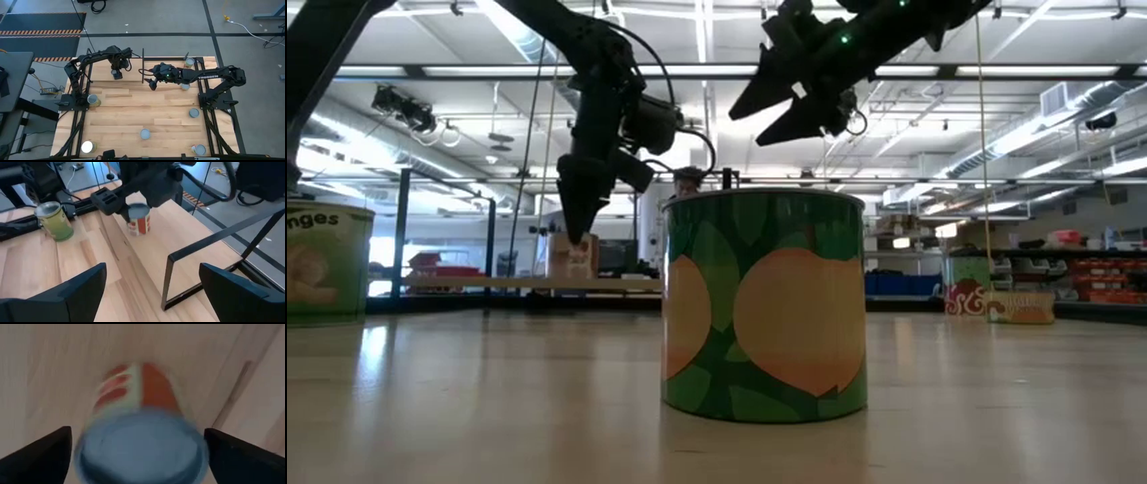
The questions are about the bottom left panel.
side-to-side offset of the pale shelf board at (10, 359) from fingertips
[cm] Roughly is fine. Answer in a sentence.
=> The left/right gap between the gripper fingers and the pale shelf board at (10, 359) measures 9 cm left.
The pale shelf board at (10, 359): still ahead of the fingertips after they advance 3.1 cm in the direction they face?
=> yes
For this image, determine the depth of the blue-grey lid at (138, 453). [cm] Roughly is fine. Answer in a sentence.
=> The blue-grey lid at (138, 453) has a depth from the camera of 11 cm.
I'd like to know the vertical offset, gripper frame, from my fingers' line to the pale shelf board at (10, 359). [cm] Roughly is fine. Answer in a sentence.
=> In the gripper frame, the pale shelf board at (10, 359)'s up/down displacement from the approach line is 3 cm up.
